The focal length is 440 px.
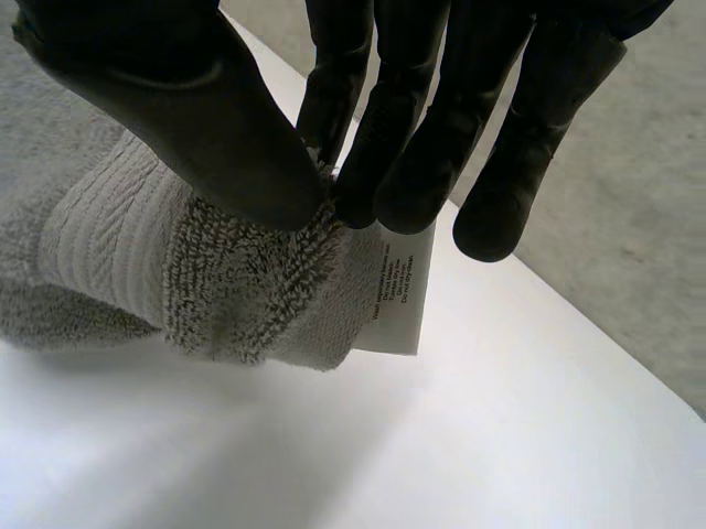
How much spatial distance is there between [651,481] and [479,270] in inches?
10.92

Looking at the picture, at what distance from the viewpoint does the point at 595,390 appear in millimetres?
477

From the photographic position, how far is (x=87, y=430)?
19.4cm

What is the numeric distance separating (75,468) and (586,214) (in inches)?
25.81

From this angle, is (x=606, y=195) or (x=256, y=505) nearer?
(x=256, y=505)

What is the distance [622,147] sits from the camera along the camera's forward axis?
582 millimetres

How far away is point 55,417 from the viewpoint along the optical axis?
19.2 cm

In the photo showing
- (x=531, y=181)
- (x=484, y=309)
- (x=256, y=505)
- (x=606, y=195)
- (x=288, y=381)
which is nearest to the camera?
(x=531, y=181)

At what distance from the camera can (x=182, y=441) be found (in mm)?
211

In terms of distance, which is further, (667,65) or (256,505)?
(667,65)

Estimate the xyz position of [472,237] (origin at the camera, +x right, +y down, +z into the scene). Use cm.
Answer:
(3.0, -0.6, 10.6)

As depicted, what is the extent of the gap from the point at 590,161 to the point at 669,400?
1.122ft

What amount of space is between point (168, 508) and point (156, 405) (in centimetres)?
5.0

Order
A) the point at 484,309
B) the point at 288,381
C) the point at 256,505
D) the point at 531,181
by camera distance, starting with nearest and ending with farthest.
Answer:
1. the point at 531,181
2. the point at 256,505
3. the point at 288,381
4. the point at 484,309

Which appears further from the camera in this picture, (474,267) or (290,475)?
(474,267)

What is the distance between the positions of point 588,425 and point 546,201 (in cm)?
34.8

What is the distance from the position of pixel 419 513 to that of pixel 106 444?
169 millimetres

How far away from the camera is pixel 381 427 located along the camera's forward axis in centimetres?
28.0

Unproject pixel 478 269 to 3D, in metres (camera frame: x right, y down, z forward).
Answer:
(0.168, 0.011, 0.566)

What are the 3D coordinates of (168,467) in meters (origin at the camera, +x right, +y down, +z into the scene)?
(-0.084, 0.096, 0.199)

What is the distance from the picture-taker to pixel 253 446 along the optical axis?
226mm

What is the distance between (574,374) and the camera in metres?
0.480

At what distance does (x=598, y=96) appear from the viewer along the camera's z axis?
582mm
